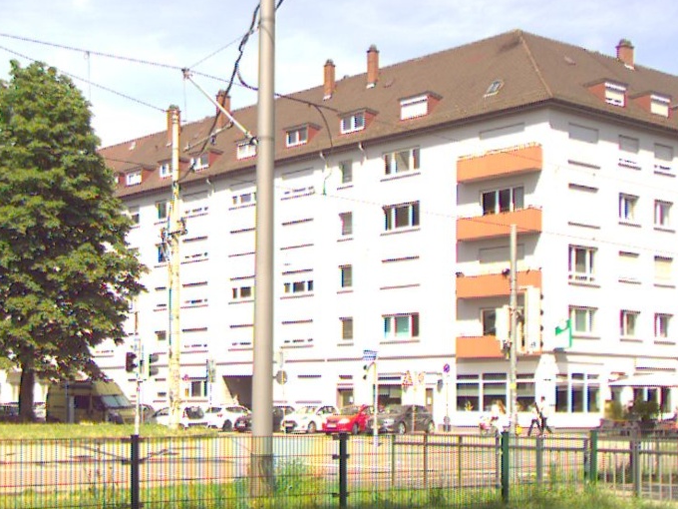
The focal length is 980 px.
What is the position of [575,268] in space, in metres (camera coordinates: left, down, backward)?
(-11.42, 0.88, -52.72)

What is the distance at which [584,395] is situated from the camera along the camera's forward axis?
52751 mm

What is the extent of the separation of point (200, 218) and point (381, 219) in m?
13.2

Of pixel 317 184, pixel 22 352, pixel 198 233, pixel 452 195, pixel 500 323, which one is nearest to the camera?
pixel 500 323

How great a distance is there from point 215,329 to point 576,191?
22.7 m

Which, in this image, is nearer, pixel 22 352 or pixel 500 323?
pixel 500 323

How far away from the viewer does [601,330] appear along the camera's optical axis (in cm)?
5307

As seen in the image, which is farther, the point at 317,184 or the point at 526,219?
the point at 317,184

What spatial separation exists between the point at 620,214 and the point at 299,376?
61.5ft

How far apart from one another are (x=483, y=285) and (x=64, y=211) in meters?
21.0

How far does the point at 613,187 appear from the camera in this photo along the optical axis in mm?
54984

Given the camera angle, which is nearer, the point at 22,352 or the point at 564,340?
the point at 22,352

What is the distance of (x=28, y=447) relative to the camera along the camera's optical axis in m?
27.1

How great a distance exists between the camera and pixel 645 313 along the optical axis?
183 feet

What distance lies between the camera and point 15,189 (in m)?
42.5

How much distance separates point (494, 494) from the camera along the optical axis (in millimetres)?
12347

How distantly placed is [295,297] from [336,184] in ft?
21.9

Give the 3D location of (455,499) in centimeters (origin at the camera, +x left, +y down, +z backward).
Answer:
(-137, 284, -1212)

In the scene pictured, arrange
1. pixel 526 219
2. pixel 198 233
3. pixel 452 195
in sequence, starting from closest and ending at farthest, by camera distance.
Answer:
pixel 526 219 → pixel 452 195 → pixel 198 233

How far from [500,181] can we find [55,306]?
23.4 m

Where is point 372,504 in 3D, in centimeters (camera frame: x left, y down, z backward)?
(-37, 268, -1107)

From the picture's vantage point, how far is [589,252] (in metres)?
53.1

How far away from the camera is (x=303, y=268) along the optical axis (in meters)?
58.8
